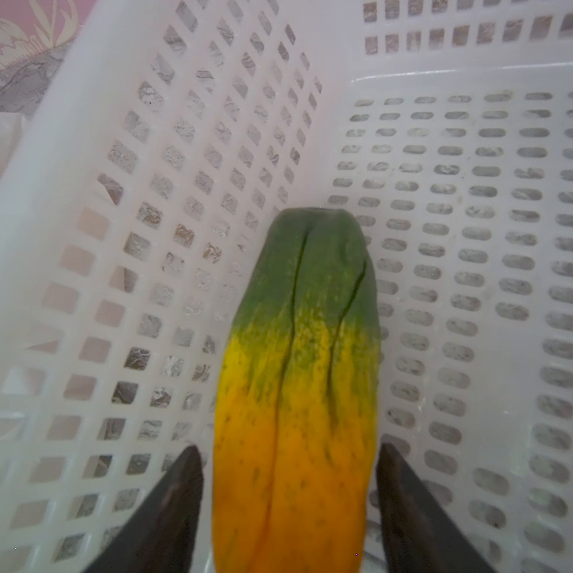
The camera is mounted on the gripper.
Query: At what distance from the camera does the green-to-orange fruit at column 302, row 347 appear? Use cm.
Result: 9.9
Query: lateral offset of the green-to-orange fruit from the gripper fingers? Use cm.
Result: 0.6 to the right
